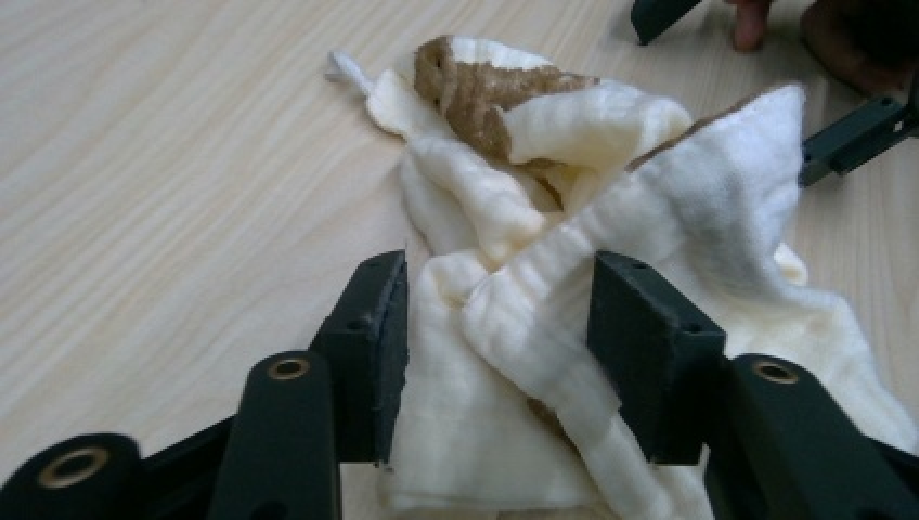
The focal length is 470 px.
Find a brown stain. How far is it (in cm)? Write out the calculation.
Location: (471, 92)
Opposite edges: (483, 152), (506, 70)
Apparent span = √((506 - 483)² + (152 - 70)²) = 85 px
True span ≈ 2.7 cm
Depth = focal length · true span / apparent span = 470 · 2.7 / 85 = 14.9 cm
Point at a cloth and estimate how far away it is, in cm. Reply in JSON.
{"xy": [499, 438], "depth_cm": 10.3}
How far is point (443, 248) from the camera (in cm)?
14.8
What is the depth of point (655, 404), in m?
0.07
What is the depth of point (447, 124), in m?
0.18
